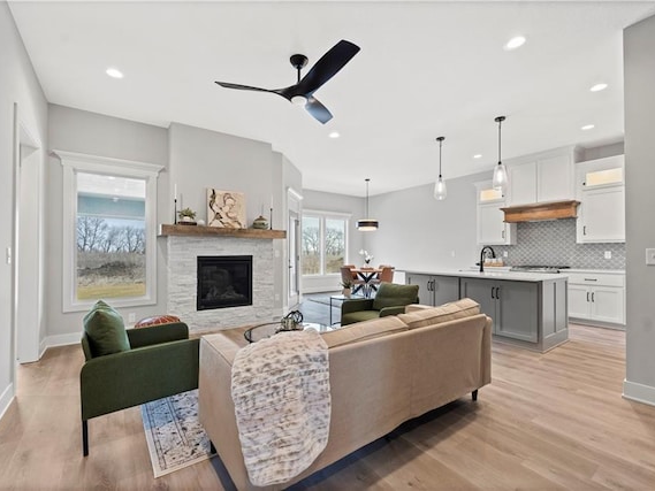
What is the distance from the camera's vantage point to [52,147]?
3941mm

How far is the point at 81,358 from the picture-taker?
3.51m

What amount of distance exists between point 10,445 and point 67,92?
11.7 feet

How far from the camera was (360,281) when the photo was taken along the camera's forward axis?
26.0 ft

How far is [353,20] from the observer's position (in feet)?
7.95

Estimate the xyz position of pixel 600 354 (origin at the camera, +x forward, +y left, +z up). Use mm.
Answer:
(3652, -3104, -1246)

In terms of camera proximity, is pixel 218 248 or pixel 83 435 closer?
pixel 83 435

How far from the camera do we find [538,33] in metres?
2.58

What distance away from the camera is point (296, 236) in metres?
7.13

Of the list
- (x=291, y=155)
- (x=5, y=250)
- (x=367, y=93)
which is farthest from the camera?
(x=291, y=155)

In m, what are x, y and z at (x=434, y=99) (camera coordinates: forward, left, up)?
(3.69, -1.23, 1.68)

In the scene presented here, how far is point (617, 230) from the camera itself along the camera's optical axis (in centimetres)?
486

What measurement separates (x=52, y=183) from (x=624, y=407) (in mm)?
6164

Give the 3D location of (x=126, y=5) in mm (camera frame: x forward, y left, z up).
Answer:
(2304, 1453, 1733)

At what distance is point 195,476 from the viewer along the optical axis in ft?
5.58

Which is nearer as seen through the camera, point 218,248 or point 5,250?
point 5,250

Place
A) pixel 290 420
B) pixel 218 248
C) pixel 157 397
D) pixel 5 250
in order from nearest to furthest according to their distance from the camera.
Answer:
pixel 290 420
pixel 157 397
pixel 5 250
pixel 218 248

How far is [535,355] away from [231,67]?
4440 millimetres

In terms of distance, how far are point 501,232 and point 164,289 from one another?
6109 millimetres

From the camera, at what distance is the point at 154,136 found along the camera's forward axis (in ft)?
15.0

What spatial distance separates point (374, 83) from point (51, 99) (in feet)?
12.5

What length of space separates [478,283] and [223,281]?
3.66 metres

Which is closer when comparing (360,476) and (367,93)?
(360,476)
